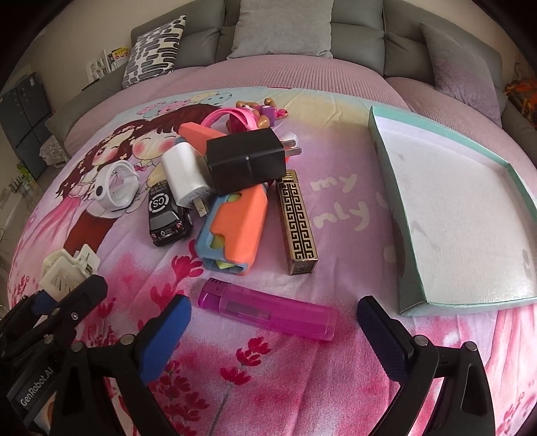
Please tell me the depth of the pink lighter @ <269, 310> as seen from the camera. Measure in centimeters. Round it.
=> 11 centimeters.
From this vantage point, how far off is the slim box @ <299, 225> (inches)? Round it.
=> 5 inches.
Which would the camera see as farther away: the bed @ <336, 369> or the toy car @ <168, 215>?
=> The toy car.
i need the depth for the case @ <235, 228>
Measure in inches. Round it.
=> 5 inches.
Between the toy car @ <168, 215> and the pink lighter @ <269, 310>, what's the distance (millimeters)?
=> 92 millimeters.
